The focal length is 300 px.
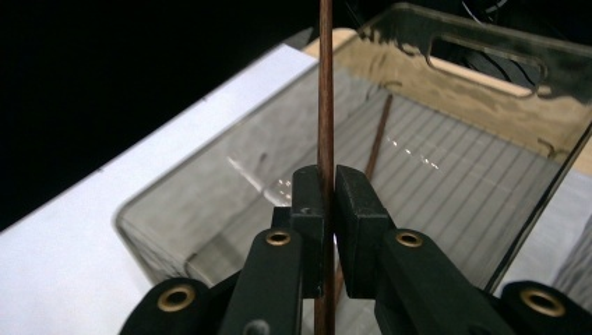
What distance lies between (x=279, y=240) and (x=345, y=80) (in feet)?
0.677

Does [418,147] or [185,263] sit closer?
[185,263]

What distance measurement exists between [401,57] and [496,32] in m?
0.080

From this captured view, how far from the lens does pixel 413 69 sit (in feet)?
0.898

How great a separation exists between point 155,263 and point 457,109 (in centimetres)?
25.7

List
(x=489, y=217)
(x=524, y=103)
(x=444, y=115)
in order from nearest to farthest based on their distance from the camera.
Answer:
1. (x=489, y=217)
2. (x=524, y=103)
3. (x=444, y=115)

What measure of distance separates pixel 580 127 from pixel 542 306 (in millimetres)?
215

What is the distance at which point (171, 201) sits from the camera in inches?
7.19

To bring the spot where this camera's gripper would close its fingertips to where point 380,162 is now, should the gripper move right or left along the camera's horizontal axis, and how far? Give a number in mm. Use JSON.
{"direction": "right", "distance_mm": 59}

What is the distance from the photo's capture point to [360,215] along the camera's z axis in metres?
0.073

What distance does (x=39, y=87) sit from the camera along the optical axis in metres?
0.433

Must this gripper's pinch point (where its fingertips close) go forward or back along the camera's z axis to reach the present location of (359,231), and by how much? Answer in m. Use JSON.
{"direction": "back", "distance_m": 0.039}

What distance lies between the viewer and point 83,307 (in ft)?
0.689

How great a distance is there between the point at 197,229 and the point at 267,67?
0.212m

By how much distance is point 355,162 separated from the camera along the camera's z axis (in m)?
0.247

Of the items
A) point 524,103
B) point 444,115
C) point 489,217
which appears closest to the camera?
point 489,217

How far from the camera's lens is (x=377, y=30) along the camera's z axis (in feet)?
0.812

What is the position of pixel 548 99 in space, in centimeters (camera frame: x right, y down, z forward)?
(17.7, -4.7, 21.1)

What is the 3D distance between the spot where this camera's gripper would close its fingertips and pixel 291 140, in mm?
129

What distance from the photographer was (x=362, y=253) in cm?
7.5

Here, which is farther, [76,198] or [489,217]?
[76,198]

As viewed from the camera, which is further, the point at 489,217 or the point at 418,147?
the point at 418,147

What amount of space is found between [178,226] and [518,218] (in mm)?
225

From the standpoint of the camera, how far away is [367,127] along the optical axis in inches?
10.52

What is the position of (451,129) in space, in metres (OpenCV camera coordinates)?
(0.130, -0.032, 0.253)

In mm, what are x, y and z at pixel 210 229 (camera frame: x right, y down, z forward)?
(-62, 45, 221)

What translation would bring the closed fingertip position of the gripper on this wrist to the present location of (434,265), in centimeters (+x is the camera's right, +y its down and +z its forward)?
(1.9, 1.3, -5.2)
